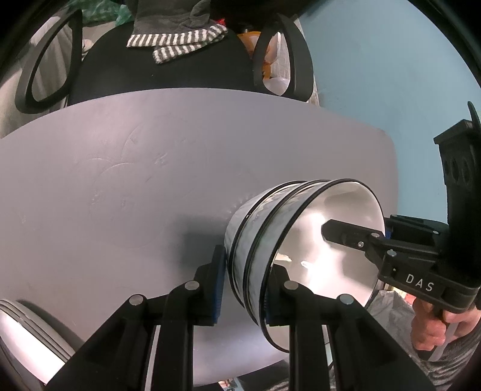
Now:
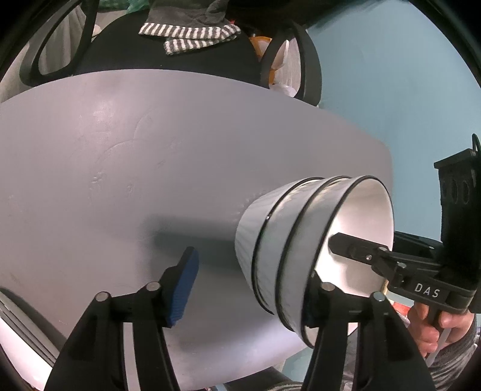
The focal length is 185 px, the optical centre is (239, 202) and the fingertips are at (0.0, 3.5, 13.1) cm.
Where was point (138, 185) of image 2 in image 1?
[131, 201]
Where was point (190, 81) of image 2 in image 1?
[173, 97]
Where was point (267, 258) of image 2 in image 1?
[241, 256]
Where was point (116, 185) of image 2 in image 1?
[112, 203]
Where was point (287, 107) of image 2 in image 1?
[274, 108]
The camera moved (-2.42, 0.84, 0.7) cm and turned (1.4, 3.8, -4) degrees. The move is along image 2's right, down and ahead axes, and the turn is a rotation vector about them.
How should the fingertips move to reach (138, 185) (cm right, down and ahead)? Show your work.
In image 1: (131, 201)
Lens distortion: too large to triangulate
Estimated depth ≈ 12.3 cm
Right of the camera ≈ -7.6 cm
Down from the camera ≈ -1.3 cm
From the fingertips = (right, down, depth) - fingertips = (-7.6, -1.3, 12.3) - (0.0, 3.5, 13.1) = (-7.6, -4.8, -0.8) cm
If I closed now, would that point be between the fingertips? no
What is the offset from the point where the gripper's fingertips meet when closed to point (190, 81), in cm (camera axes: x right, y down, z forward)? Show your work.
In image 1: (173, 97)
Lens distortion: too large to triangulate
Estimated depth ≈ 13.1 cm
Right of the camera ≈ -4.3 cm
Down from the camera ≈ -10.5 cm
From the fingertips = (right, down, depth) - fingertips = (-4.3, -10.5, 13.1) - (0.0, 3.5, 13.1) = (-4.3, -14.0, 0.0) cm
If I closed now, would that point be between the fingertips? no
